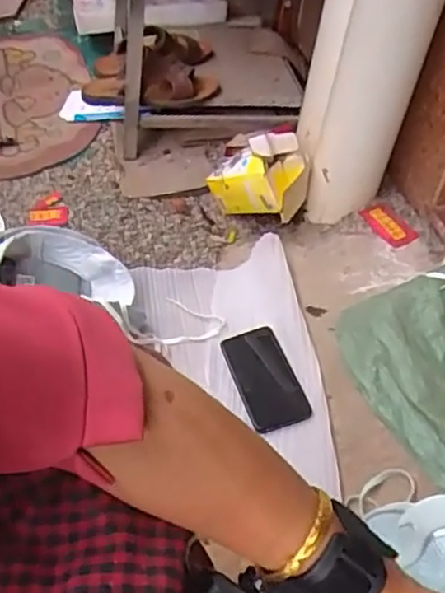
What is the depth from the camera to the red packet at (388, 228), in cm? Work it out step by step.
Edge pixels: (368, 207), (407, 244)
Physical span across the view ≈ 8.4 cm
Span in the image = √((407 - 368)² + (244 - 207)²) = 54 px
Focal length ≈ 650 px
Depth = focal length · physical span / span in the image = 650 · 8.4 / 54 = 101.1 cm
